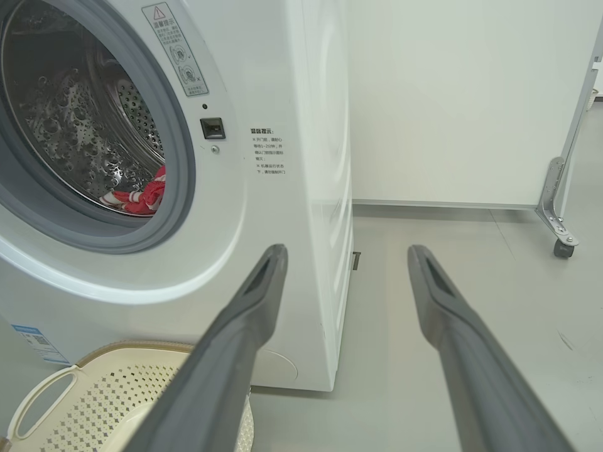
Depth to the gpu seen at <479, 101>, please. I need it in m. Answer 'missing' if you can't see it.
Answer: missing
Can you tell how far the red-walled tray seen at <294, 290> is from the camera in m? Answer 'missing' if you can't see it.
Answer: missing
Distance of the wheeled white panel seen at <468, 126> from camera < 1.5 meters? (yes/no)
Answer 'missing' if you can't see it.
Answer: Yes
